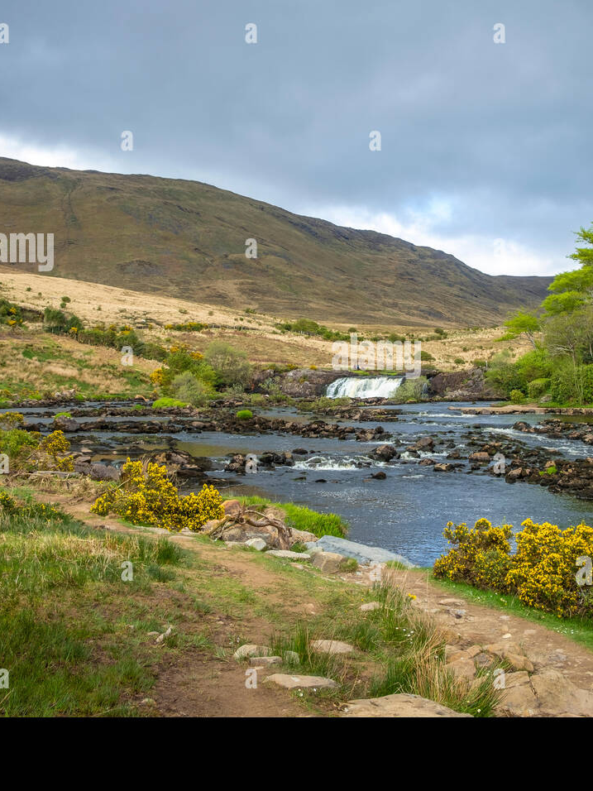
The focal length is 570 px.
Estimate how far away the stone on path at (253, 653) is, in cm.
555.5
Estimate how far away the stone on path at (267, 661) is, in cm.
534.0
